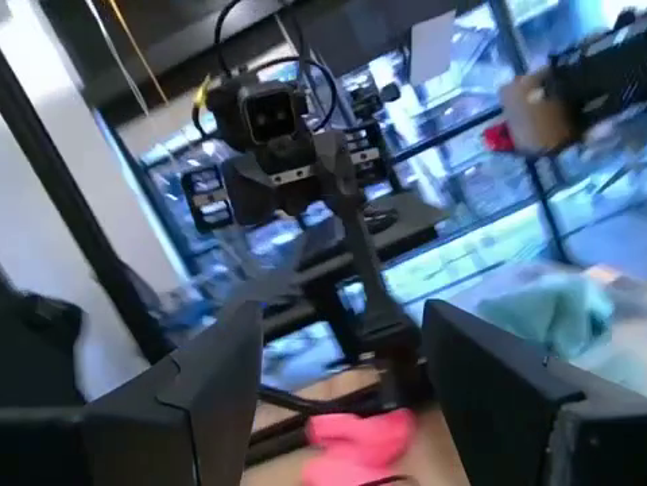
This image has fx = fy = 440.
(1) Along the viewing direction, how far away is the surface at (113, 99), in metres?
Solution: 3.544 metres.
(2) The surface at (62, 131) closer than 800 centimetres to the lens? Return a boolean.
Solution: True
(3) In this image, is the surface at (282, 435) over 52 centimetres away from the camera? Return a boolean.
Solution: True
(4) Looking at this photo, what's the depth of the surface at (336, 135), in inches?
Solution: 15.6 inches.
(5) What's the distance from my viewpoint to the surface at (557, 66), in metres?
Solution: 2.083 metres.
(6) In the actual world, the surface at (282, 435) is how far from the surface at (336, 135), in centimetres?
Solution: 59.0 centimetres.
